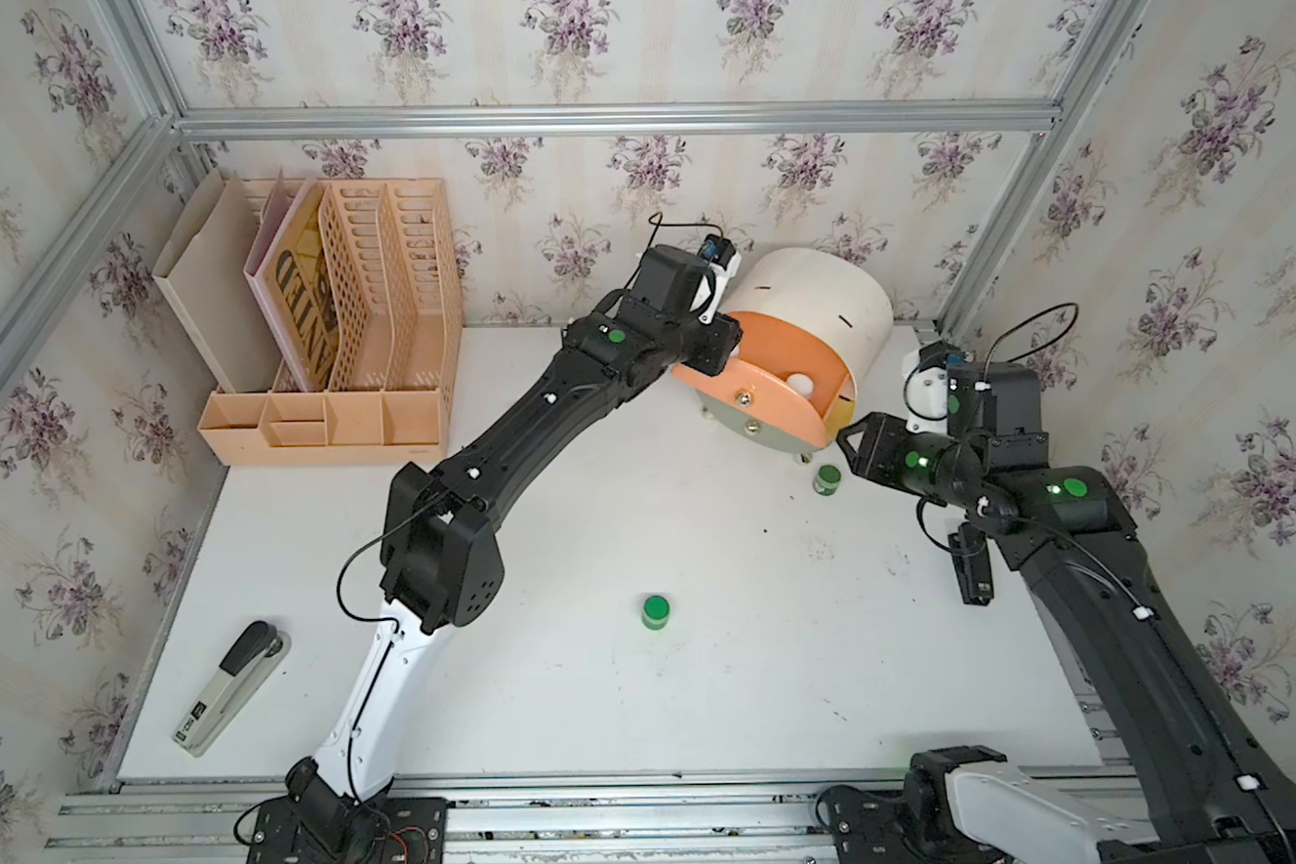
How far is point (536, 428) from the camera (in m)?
0.603
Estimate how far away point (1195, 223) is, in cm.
80.1
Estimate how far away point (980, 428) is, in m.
0.572
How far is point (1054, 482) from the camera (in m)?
0.515
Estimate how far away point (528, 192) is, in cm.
108.8
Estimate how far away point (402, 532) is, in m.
0.582
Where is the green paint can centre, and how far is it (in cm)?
(657, 607), 88.1 cm
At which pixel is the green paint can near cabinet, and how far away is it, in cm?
(825, 483), 100.2 cm
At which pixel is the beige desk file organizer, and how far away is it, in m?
(367, 309), 1.217 m
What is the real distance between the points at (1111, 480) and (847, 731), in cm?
47.8
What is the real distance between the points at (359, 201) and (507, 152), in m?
0.244
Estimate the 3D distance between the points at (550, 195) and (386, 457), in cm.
46.2
